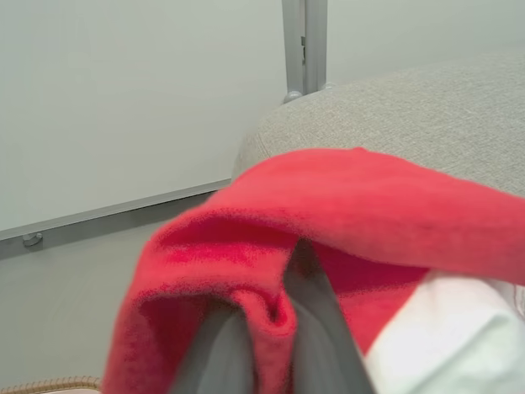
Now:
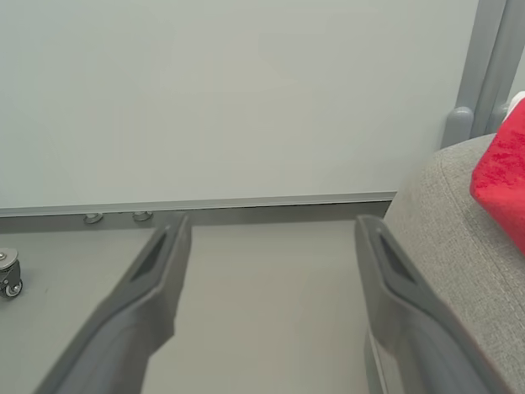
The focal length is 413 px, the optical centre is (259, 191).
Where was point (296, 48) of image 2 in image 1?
[145, 61]
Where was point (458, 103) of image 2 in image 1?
[288, 90]
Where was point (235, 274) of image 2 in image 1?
[130, 270]
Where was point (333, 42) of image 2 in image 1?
[175, 53]
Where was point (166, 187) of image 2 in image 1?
[50, 205]
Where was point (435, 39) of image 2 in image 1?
[257, 41]
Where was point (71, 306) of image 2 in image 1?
out of view
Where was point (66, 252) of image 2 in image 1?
out of view
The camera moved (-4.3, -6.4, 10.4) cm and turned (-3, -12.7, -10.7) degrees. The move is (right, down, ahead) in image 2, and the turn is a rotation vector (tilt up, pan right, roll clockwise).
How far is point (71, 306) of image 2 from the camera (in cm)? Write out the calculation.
Match in image 1: out of view, so can't triangulate
Estimated depth: about 66.7 cm
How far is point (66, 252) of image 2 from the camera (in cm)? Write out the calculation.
Match in image 1: out of view, so can't triangulate
Estimated depth: about 77.2 cm
